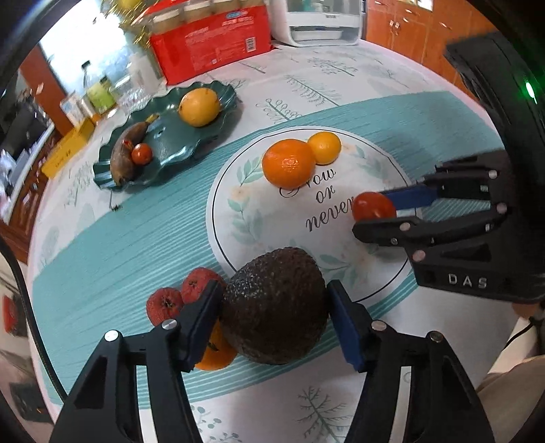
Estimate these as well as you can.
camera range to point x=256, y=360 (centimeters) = 9.3
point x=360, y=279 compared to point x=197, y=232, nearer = point x=360, y=279
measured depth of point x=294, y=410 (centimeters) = 10.8
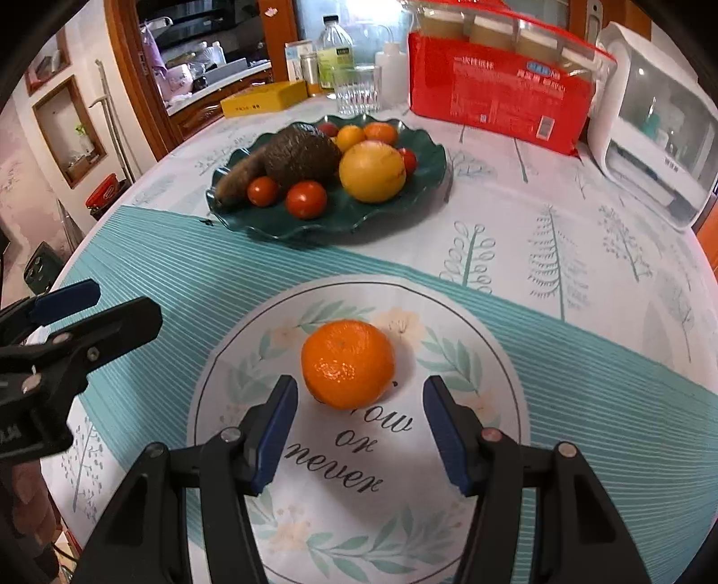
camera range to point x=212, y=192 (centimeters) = 22.3
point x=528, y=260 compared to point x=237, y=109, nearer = point x=528, y=260
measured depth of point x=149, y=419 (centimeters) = 13.9
